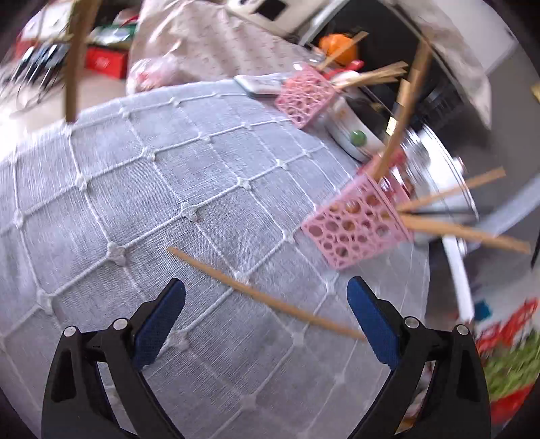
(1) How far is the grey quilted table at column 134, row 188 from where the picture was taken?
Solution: The depth is 14.4 cm.
